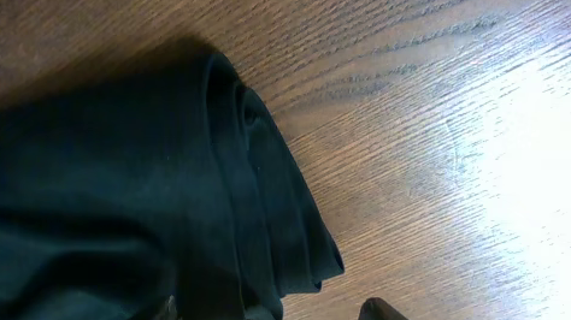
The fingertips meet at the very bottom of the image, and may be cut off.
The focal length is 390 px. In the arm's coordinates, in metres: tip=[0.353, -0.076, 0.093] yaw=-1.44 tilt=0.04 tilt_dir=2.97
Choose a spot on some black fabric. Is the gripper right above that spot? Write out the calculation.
Black fabric: at (95, 202)
Going straight down, the gripper lands at: (270, 162)
Offset right in the image ≈ -0.080 m
Offset up in the image ≈ -0.019 m
Image right, in the arm's axes = (cos(yaw), sin(yaw)) = (cos(-1.44), sin(-1.44)) = (0.130, -0.991)
Image up, in the arm's axes = (-sin(yaw), cos(yaw)) = (0.991, 0.130)
Move = offset right · image right + offset up · image up = -0.080 · (0.130, -0.991) + (-0.019) · (0.991, 0.130) = (-0.029, 0.077) m
New position = tip + move = (0.353, -0.076) + (-0.029, 0.077) = (0.324, 0.001) m
Length of the move = √((-0.029)² + 0.077²) = 0.082 m
Lined up (within 0.02 m)? 0.082 ≥ 0.02, so no
